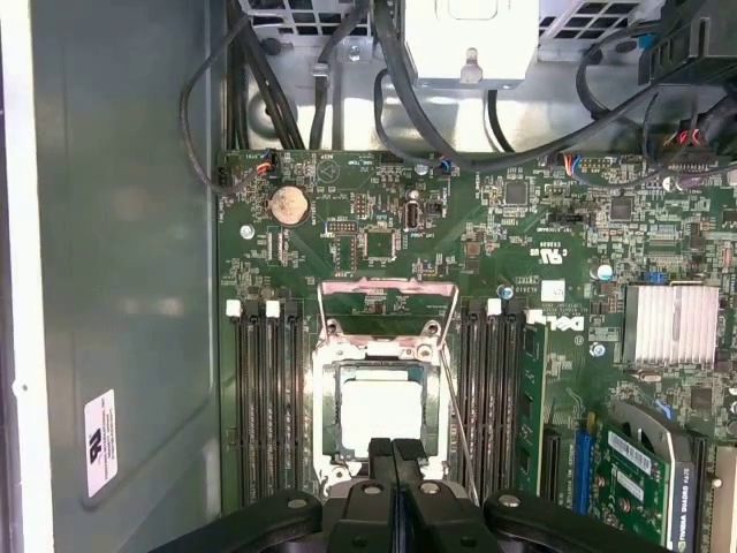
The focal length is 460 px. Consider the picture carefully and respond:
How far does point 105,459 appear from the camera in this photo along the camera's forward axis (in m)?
0.15

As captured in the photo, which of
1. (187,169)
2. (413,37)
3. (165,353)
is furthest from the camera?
(187,169)

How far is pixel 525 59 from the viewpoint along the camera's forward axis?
0.541 ft

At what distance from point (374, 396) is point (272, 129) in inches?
6.40

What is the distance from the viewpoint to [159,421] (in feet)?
0.62

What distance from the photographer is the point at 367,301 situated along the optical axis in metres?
0.26

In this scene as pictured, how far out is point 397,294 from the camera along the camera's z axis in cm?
25.4

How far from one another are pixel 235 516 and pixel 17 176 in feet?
0.30

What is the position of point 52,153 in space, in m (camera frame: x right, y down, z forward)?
(-0.085, -0.035, 0.122)

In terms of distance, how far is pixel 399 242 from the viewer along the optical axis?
25.2 centimetres

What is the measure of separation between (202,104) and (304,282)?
0.11m

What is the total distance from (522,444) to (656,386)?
0.09 metres

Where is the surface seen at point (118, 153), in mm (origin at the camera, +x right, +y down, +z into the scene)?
(-85, -44, 155)

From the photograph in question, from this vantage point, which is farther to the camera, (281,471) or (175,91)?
(281,471)

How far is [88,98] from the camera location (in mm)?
138

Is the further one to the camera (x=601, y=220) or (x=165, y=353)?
(x=601, y=220)

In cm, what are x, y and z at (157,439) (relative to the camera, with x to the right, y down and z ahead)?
(-8.7, 6.5, 18.8)

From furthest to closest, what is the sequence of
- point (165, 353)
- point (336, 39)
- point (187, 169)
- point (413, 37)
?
1. point (336, 39)
2. point (187, 169)
3. point (165, 353)
4. point (413, 37)

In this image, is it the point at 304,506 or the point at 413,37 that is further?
the point at 413,37

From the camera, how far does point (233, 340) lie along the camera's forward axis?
25.6cm

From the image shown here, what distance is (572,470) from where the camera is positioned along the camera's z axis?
10.36 inches

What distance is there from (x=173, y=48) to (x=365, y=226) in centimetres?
12.3
